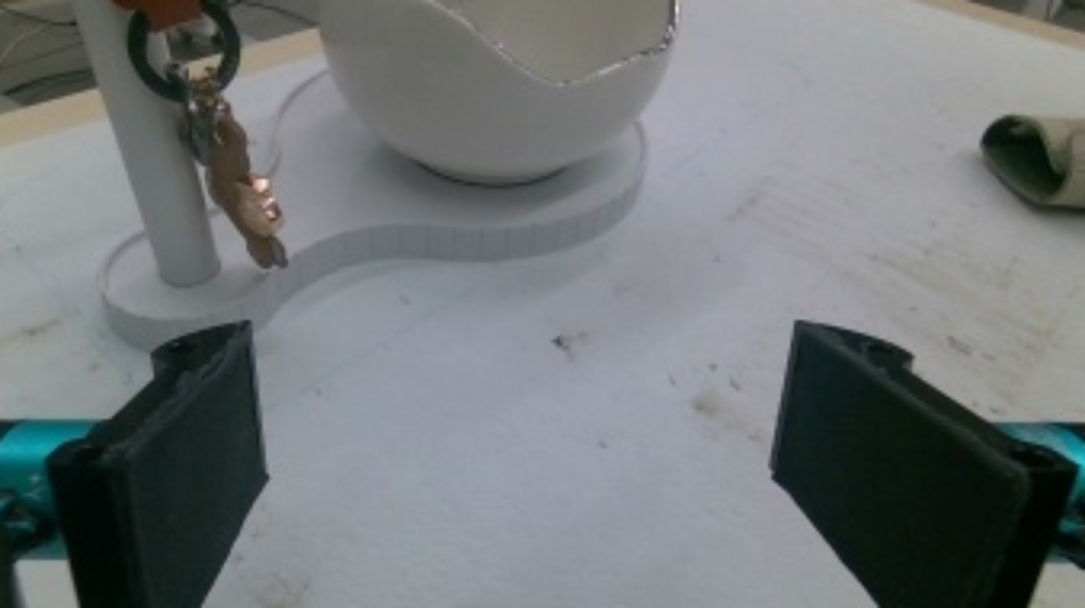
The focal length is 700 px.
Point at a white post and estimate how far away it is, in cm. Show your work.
Location: (145, 116)
Edges: (115, 133), (176, 112)
Apparent size = sqrt((176 - 115)^2 + (133 - 112)^2) = 65 px
Real size ≈ 1.9 cm
Distance = focal length * real size / apparent size = 700 * 1.9 / 65 = 20.5 cm
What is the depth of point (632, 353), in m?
0.24
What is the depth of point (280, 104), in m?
0.32
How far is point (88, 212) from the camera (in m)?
0.28
